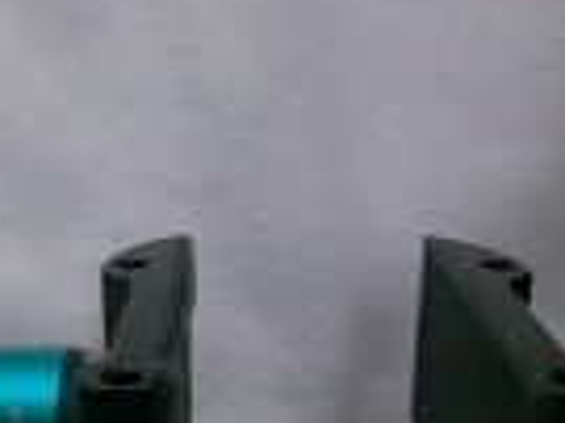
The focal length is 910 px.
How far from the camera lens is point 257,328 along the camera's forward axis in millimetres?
116

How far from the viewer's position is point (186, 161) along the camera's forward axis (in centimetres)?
13.3

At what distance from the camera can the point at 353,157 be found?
0.14 m

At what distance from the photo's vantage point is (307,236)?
126 mm

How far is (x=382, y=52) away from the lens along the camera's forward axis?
14.8 cm

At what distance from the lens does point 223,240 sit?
0.12 m

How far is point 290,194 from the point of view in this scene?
130mm

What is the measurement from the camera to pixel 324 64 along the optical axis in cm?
14.6

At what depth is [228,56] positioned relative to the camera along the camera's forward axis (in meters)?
0.15
